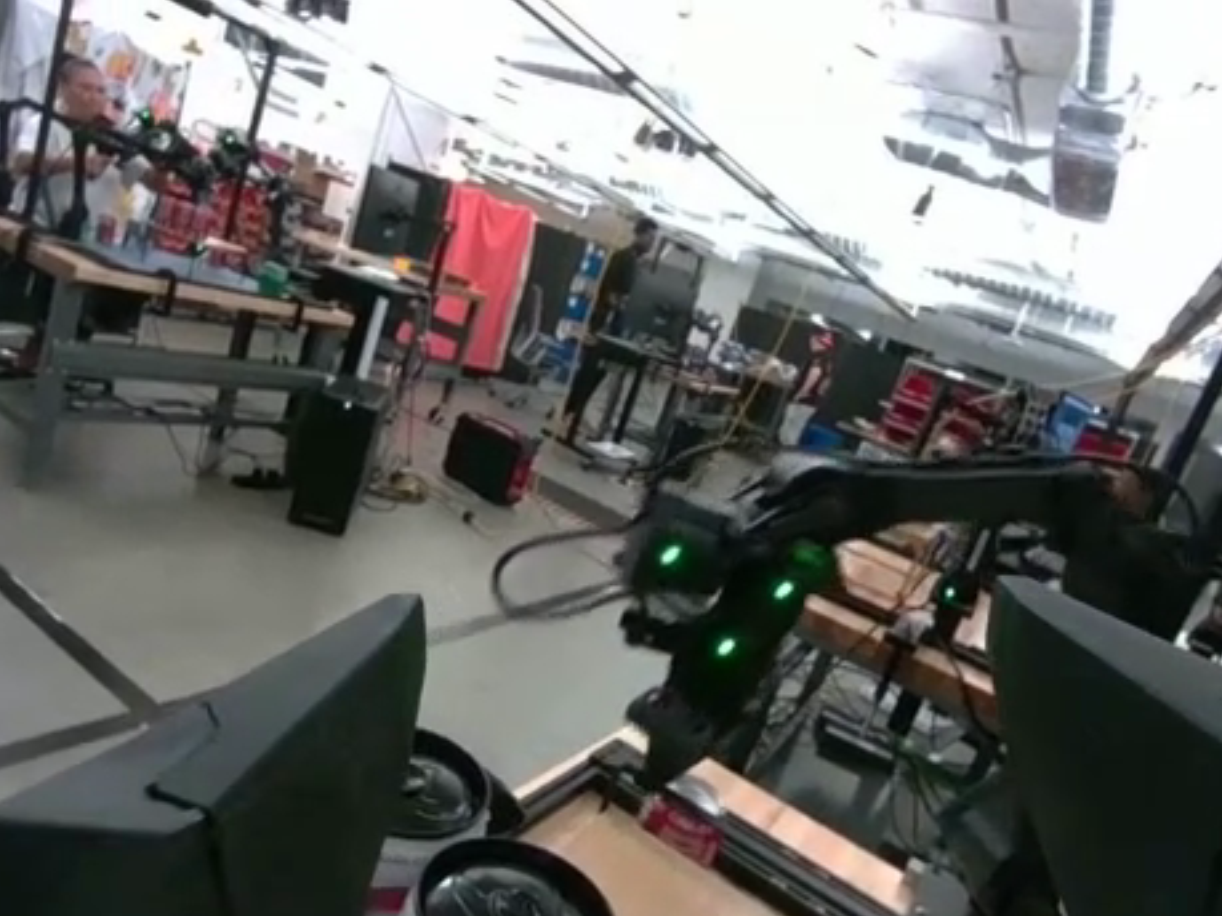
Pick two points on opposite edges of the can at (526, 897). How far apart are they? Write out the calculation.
Physical size: about 5.2 cm
Edges: (411, 897), (603, 897)
Size in pixels = 603 - 411 = 192 px
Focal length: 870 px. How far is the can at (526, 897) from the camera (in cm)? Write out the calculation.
Depth = focal length * physical size / size in pixels = 870 * 5.2 / 192 = 23.6 cm
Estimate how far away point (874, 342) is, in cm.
538.3
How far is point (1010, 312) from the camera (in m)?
5.066
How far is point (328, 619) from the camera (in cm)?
287.2
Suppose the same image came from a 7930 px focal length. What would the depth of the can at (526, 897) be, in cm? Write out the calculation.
Depth = focal length * physical size / size in pixels = 7930 * 5.2 / 192 = 214.8 cm
